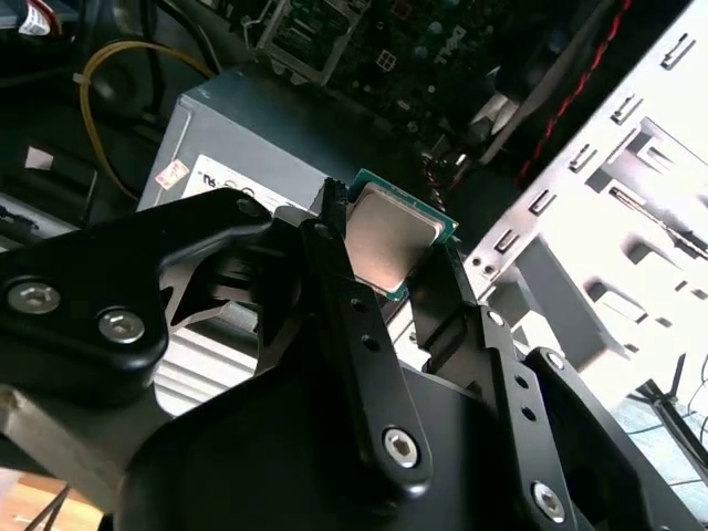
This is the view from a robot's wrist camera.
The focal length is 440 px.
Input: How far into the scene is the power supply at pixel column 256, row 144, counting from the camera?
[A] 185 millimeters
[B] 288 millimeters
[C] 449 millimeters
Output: A
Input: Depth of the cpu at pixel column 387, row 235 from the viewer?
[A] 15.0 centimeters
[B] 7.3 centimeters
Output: A
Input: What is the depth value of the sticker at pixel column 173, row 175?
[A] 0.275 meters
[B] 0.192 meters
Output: B
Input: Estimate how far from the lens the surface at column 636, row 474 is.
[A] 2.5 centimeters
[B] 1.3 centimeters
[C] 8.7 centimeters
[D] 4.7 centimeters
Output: C
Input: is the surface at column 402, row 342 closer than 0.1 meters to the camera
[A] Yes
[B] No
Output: B
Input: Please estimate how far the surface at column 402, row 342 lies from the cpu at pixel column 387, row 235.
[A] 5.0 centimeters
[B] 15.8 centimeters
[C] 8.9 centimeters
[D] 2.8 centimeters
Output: C
